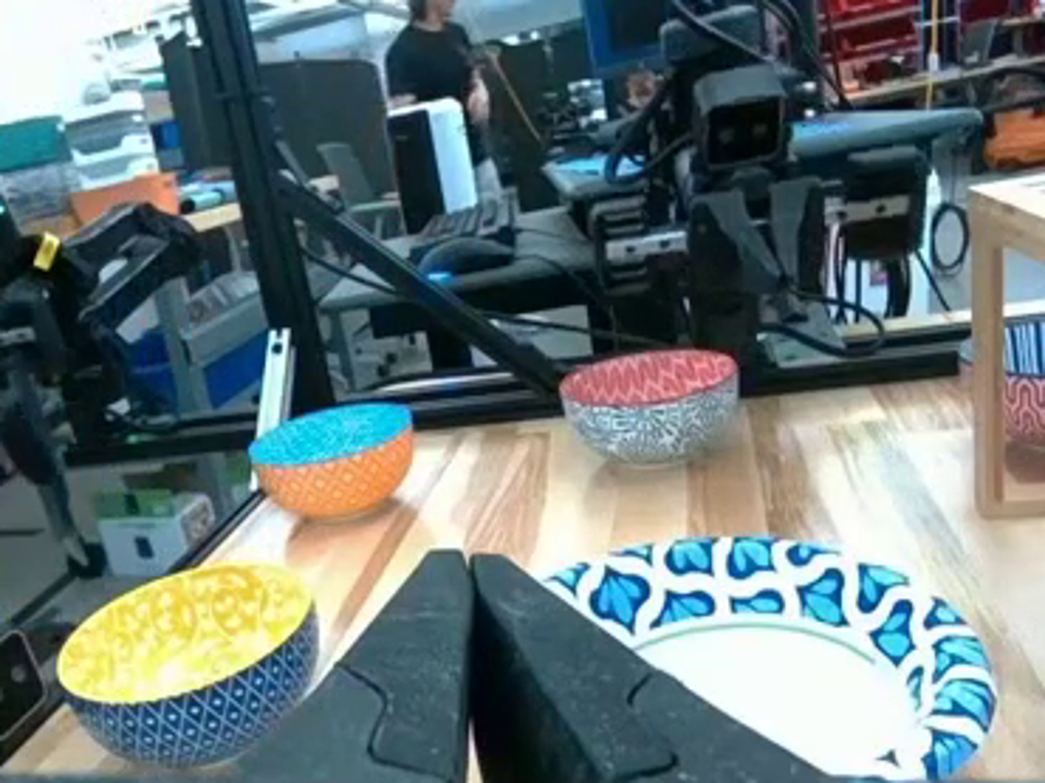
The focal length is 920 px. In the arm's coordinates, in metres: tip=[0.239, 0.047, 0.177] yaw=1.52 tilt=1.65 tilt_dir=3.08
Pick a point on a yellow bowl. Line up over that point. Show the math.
Yellow bowl: at (187, 660)
Spot straight below the gripper: below the image
Error right in the image ~ -0.149 m
Error up in the image ~ 0.305 m
Image right, in the arm's axes = (cos(yaw), sin(yaw)) = (cos(1.52), sin(1.52)) = (0.051, 0.999)
Image up, in the arm's axes = (-sin(yaw), cos(yaw)) = (-0.999, 0.051)
Move = error right * image right + error up * image up = -0.149 * (0.051, 0.999) + 0.305 * (-0.999, 0.051) = (-0.312, -0.133) m
Goal = tip + move = (0.239, 0.047) + (-0.312, -0.133) = (-0.073, -0.086) m
Length of the move = sqrt((-0.312)**2 + (-0.133)**2) = 0.339 m
Lined up to begin with (within 0.02 m)? 0.339 >= 0.02, so no
